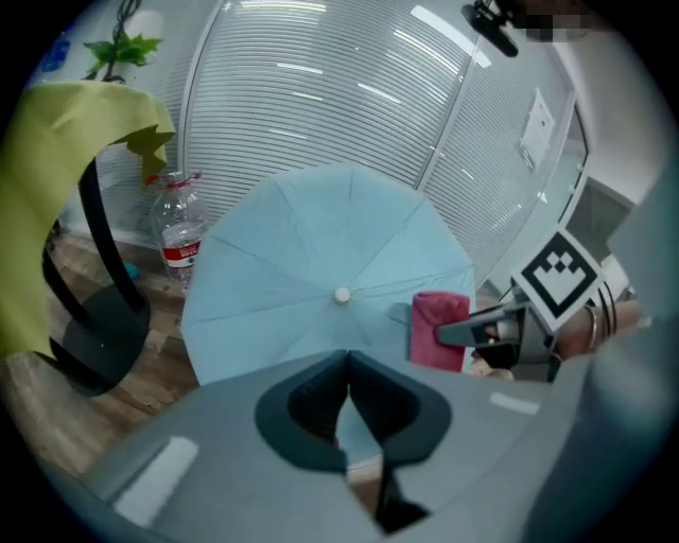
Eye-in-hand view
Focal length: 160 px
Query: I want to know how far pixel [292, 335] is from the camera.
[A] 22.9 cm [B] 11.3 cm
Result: [A] 22.9 cm
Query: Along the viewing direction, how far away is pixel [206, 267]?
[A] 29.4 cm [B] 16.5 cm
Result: [A] 29.4 cm
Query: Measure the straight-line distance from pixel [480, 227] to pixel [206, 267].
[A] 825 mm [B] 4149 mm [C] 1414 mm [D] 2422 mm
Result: [C] 1414 mm
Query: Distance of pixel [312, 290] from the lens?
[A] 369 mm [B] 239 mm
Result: [B] 239 mm
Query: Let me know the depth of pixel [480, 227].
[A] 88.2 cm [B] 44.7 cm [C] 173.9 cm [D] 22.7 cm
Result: [A] 88.2 cm
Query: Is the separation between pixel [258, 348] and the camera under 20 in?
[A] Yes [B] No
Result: [A] Yes
